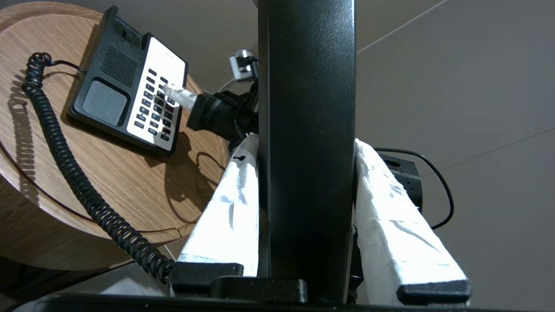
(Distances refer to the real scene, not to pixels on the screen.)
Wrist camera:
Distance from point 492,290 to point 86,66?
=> Approximately 113 centimeters
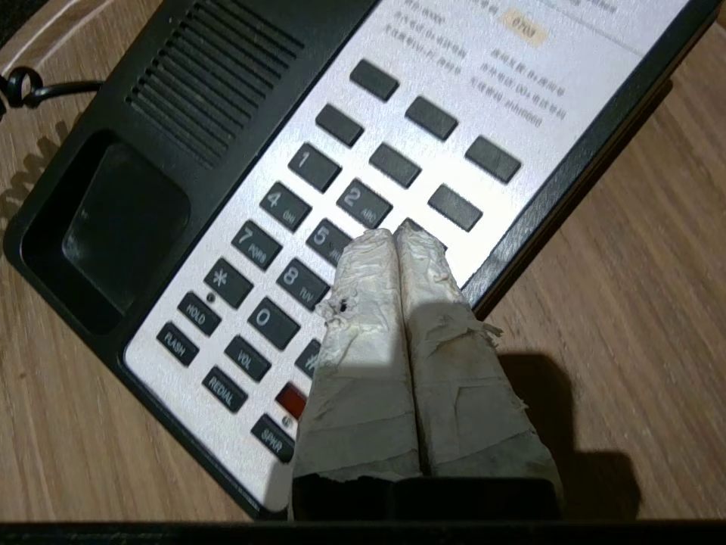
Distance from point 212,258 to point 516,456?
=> Approximately 12 centimeters
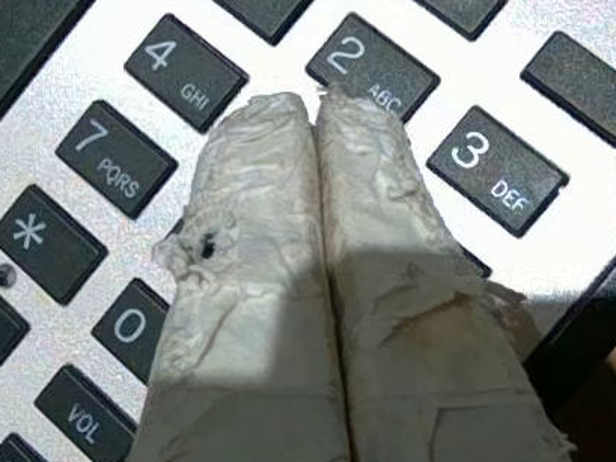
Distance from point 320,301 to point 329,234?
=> Approximately 1 centimeter
